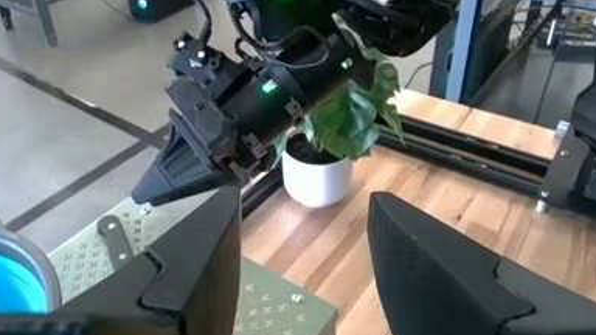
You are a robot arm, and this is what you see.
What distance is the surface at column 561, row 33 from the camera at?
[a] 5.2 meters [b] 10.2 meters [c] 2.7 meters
[c]
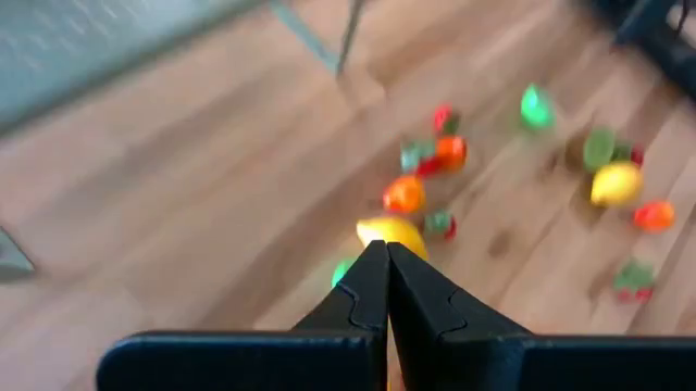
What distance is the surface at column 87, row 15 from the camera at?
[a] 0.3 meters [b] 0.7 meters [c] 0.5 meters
[a]
